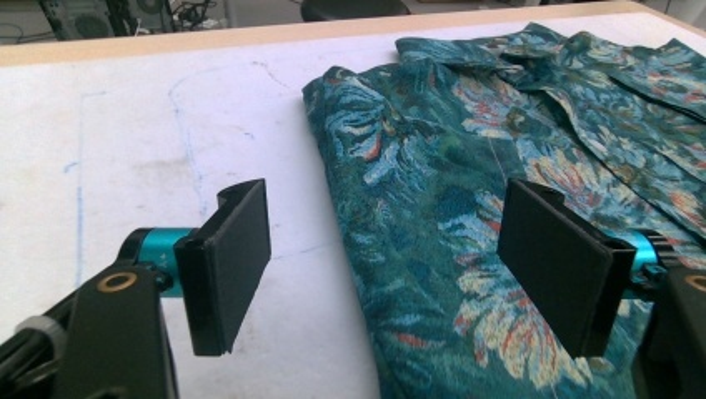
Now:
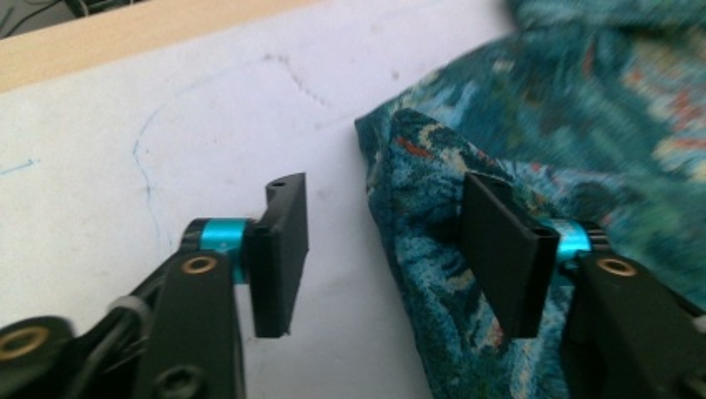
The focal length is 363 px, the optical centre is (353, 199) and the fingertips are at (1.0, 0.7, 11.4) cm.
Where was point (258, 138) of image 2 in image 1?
[245, 97]
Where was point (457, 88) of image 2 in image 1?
[359, 80]
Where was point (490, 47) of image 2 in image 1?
[379, 66]
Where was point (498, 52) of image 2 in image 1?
[382, 68]
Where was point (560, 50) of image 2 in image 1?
[415, 70]
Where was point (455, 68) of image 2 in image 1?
[360, 73]
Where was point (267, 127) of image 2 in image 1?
[251, 92]
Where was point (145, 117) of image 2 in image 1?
[177, 80]
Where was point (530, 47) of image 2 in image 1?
[400, 67]
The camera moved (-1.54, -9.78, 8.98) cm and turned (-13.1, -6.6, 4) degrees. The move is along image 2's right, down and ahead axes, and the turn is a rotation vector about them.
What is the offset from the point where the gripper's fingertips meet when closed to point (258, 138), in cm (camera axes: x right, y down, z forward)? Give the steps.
Match in image 1: (245, 97)
Lens distortion: small
Without the rotation = (245, 97) rotated by (13.1, 6.6, -4) degrees = (271, 11)
Parallax in y = 11 − 138 = -127 px
Pixels from centre = 11 − 199 = -188 px
Depth = (focal length × move down − pixels from centre × move ahead) ÷ parallax = (363 × (-9.78) − (-188) × 8.98) ÷ (-127) = (-3550.14 − (-1688.24)) ÷ (-127) = -1861.9 ÷ (-127) = 14.7 cm
Right of the camera = (x − centre x) × depth ÷ focal length = (258 − 353) × 14.7 ÷ 363 = -3.8 cm
Down from the camera = (y − centre y) × depth ÷ focal length = (138 − 199) × 14.7 ÷ 363 = -2.5 cm
From the fingertips = (right, down, depth) − fingertips = (-3.8, -2.5, 14.7) − (1.0, 0.7, 11.4) = (-4.8, -3.2, 3.3) cm
Between the fingers? no
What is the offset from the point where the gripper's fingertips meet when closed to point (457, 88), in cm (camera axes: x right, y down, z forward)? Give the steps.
Match in image 1: (359, 80)
Lens distortion: small
Without the rotation = (359, 80) rotated by (13.1, 6.6, -4) degrees = (392, -24)
Parallax in y = -24 − 88 = -112 px
Pixels from centre = -24 − 199 = -223 px
Depth = (focal length × move down − pixels from centre × move ahead) ÷ parallax = (363 × (-9.78) − (-223) × 8.98) ÷ (-112) = (-3550.14 − (-2002.54)) ÷ (-112) = -1547.6 ÷ (-112) = 13.8 cm
Right of the camera = (x − centre x) × depth ÷ focal length = (457 − 353) × 13.8 ÷ 363 = 4.0 cm
Down from the camera = (y − centre y) × depth ÷ focal length = (88 − 199) × 13.8 ÷ 363 = -4.2 cm
From the fingertips = (right, down, depth) − fingertips = (4.0, -4.2, 13.8) − (1.0, 0.7, 11.4) = (3.0, -4.9, 2.4) cm
Between the fingers? no
